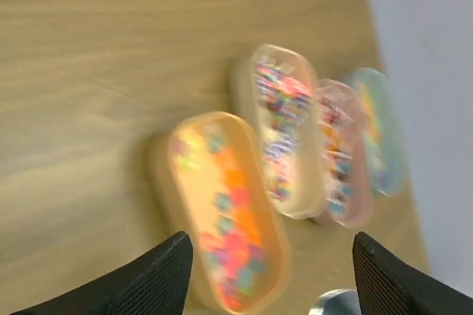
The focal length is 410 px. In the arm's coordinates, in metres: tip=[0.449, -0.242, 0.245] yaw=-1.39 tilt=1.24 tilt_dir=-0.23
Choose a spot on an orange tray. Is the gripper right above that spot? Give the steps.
Orange tray: at (206, 164)
Spot straight below the gripper: (47, 252)
Offset right in the picture ≈ 0.135 m
Offset up in the picture ≈ 0.090 m
Picture right, in the arm's axes = (cos(yaw), sin(yaw)) = (cos(-1.39), sin(-1.39)) = (0.180, -0.984)
Picture up, in the arm's axes = (-sin(yaw), cos(yaw)) = (0.984, 0.180)
Move = offset right × picture right + offset up × picture up = 0.135 × (0.180, -0.984) + 0.090 × (0.984, 0.180) = (0.113, -0.117) m
Goal = tip + move = (0.449, -0.242) + (0.113, -0.117) = (0.562, -0.359) m
Distance to move = √(0.113² + (-0.117)²) = 0.163 m
Lined up (within 0.02 m)? 0.163 ≥ 0.02, so no
